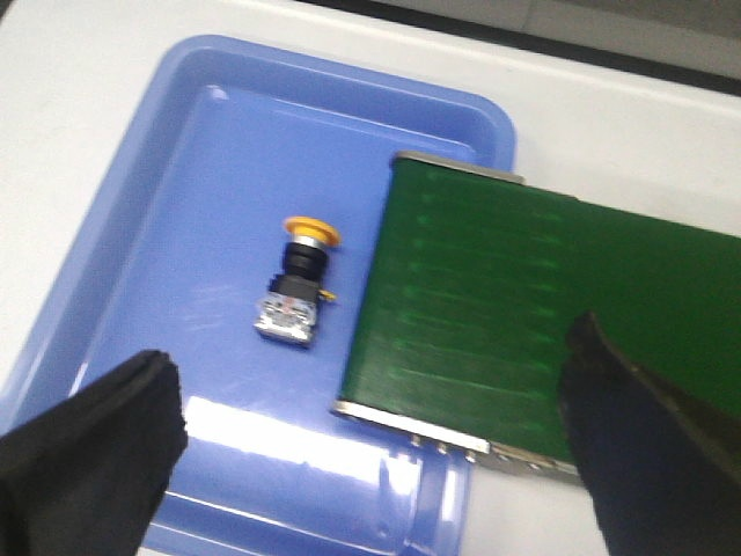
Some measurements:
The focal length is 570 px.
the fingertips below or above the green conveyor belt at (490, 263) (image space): Below.
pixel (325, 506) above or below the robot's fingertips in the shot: Below.
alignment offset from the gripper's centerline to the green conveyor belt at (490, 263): Right by 6.8 cm / down by 4.2 cm.
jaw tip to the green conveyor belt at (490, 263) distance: 20.7 cm.
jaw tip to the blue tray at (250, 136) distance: 32.9 cm.
